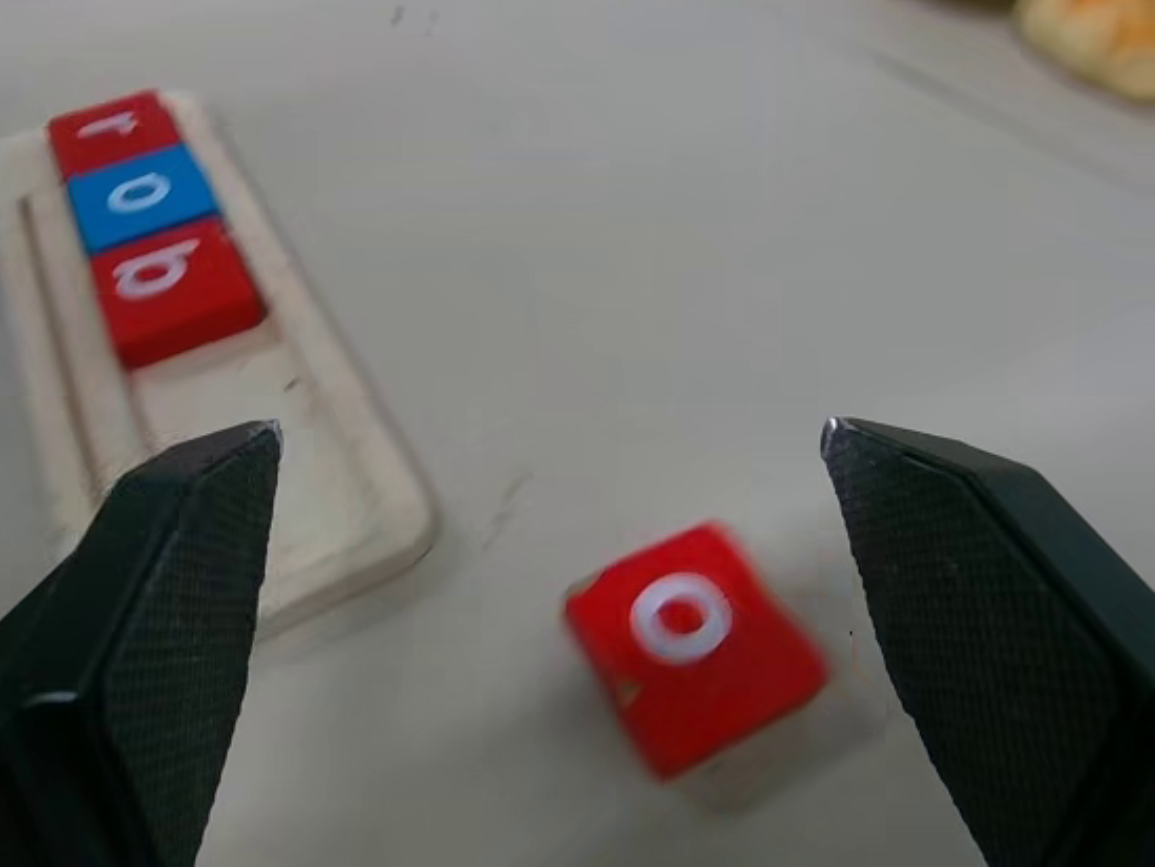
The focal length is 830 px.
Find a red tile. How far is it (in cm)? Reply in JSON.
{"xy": [99, 135], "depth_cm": 22.0}
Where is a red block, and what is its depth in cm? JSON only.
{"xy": [699, 657], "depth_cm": 12.0}
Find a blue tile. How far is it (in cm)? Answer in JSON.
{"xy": [142, 194], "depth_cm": 20.1}
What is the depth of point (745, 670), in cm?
11.9
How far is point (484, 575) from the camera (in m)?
0.138
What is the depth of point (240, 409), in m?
0.165
